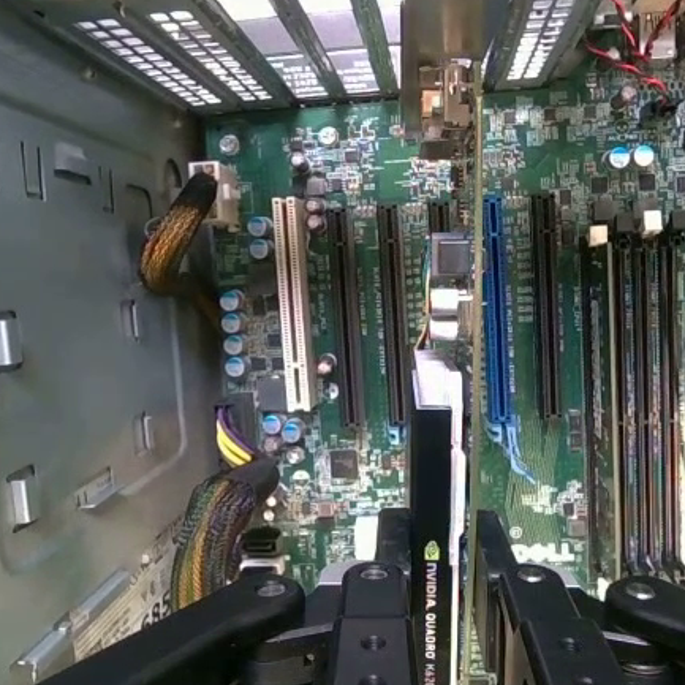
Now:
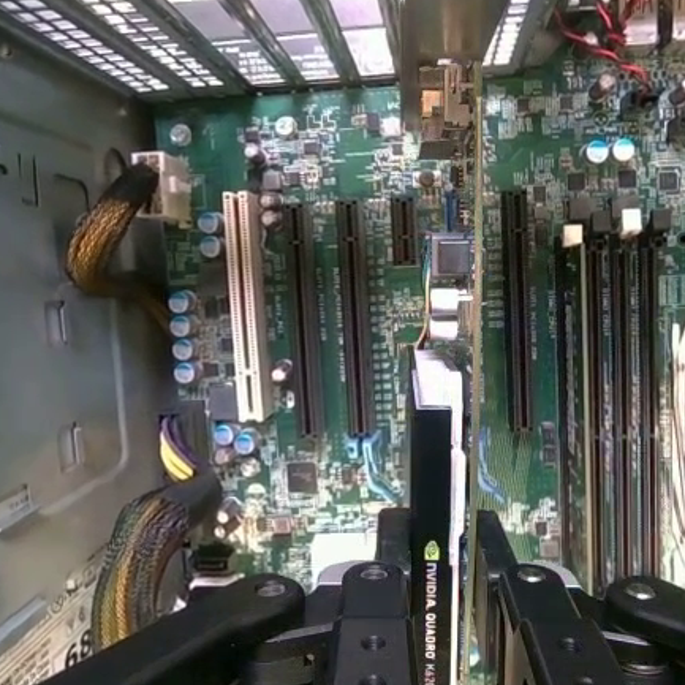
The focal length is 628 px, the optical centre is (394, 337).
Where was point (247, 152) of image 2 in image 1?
[293, 161]
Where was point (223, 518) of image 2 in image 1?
[272, 502]
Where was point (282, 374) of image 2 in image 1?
[327, 366]
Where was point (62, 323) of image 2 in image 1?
[134, 320]
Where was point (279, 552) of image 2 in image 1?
[322, 535]
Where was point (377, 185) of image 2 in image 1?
[414, 190]
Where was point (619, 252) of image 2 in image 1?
[640, 250]
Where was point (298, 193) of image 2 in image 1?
[339, 198]
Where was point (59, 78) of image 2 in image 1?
[128, 95]
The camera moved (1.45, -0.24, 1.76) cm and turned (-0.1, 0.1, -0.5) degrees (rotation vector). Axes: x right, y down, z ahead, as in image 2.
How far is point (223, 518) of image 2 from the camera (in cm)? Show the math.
Same point in image 1: (272, 502)
Lens distortion: small
Without the rotation = (272, 502) rotated by (0.1, -0.1, 0.5) degrees = (269, 500)
Disparity in x = 269 - 223 = 46 px
Pixels from centre = 269 - 394 = -125 px
Depth = (focal length · move right - pixels from centre · move ahead) / disparity = (628 · 1.45 - (-125) · 1.76) / 46 = (910.6 - (-220)) / 46 = 1130.6 / 46 = 24.6 cm
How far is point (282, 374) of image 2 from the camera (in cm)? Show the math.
Same point in image 1: (327, 366)
Lens distortion: small
Without the rotation = (327, 366) rotated by (0.1, -0.1, 0.5) degrees = (326, 364)
Disparity in x = 326 - 282 = 44 px
Pixels from centre = 326 - 394 = -68 px
Depth = (focal length · move right - pixels from centre · move ahead) / disparity = (628 · 1.45 - (-68) · 1.76) / 44 = (910.6 - (-119.68)) / 44 = 1030.28 / 44 = 23.4 cm
